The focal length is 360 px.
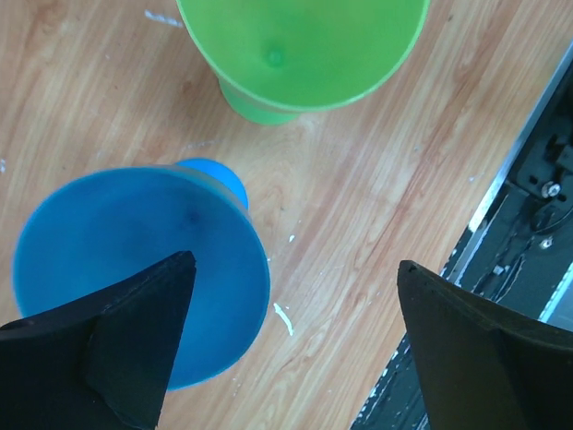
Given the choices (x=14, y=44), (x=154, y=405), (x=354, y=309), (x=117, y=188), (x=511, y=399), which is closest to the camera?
(x=511, y=399)

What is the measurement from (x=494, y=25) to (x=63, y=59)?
330 millimetres

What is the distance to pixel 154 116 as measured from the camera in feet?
0.882

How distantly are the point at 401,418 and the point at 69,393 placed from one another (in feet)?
1.161

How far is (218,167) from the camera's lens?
0.903 feet

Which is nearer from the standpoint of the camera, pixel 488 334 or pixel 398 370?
pixel 488 334

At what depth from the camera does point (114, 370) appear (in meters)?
0.089

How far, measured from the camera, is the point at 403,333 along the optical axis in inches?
12.89

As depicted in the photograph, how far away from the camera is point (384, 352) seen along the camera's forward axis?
329 millimetres

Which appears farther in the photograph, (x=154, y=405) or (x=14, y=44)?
(x=14, y=44)

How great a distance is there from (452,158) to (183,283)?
256 millimetres

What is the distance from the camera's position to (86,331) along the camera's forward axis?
0.077 meters

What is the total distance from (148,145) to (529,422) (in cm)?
27.0

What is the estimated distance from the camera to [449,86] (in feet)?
0.956

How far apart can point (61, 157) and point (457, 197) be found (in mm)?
318

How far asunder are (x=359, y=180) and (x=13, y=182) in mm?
261

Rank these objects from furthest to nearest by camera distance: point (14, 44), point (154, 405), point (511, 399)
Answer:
point (14, 44)
point (154, 405)
point (511, 399)

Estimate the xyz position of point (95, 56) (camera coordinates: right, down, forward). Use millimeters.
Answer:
(-135, -112, 257)

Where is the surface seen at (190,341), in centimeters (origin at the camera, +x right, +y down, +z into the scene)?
(-4.3, 5.7, 16.3)

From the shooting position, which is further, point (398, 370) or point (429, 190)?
point (398, 370)

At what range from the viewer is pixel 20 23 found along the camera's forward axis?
9.77 inches

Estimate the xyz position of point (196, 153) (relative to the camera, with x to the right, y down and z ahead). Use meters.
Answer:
(-0.069, -0.047, 0.277)

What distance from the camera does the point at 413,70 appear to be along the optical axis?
0.286 metres
